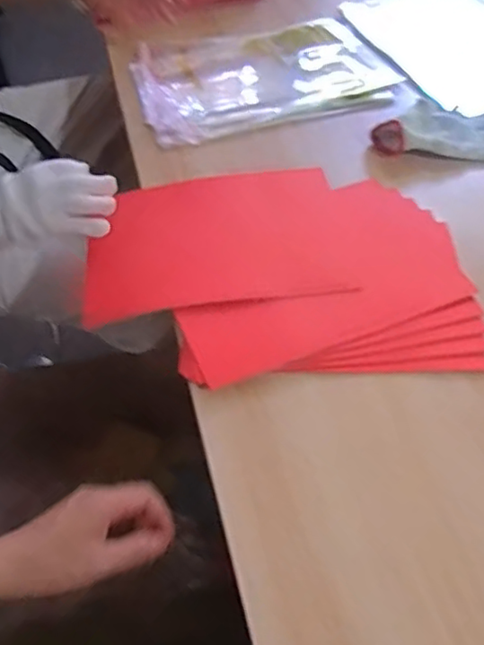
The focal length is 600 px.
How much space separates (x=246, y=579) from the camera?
0.46 metres

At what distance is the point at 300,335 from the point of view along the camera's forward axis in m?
0.60

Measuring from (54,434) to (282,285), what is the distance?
648 mm

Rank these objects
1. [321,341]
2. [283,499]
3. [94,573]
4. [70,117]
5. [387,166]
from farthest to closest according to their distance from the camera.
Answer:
[70,117] > [387,166] > [321,341] > [283,499] > [94,573]

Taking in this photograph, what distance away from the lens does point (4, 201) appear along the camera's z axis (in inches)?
25.92

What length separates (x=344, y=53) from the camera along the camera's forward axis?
955 millimetres

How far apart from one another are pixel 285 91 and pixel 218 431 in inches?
22.36

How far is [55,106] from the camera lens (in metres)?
1.06

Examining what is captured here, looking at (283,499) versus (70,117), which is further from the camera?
(70,117)

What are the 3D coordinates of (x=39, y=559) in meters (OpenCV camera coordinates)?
(-0.147, 0.172, 0.428)

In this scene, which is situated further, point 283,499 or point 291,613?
point 283,499

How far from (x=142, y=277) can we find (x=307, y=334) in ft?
0.61

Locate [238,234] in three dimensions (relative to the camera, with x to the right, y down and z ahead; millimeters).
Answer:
(-4, -97, 666)

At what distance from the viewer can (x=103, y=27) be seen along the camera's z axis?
3.374ft

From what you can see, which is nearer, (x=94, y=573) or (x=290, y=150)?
(x=94, y=573)

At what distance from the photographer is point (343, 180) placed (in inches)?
29.23

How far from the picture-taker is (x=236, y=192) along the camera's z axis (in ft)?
2.34

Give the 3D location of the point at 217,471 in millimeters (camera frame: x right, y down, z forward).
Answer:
(-21, 128, 511)

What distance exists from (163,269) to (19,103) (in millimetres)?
598

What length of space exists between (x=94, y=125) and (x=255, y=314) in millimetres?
657

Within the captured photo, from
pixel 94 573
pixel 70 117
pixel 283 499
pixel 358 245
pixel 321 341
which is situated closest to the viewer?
pixel 94 573

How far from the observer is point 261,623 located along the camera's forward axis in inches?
17.51

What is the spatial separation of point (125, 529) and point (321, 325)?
0.27 m
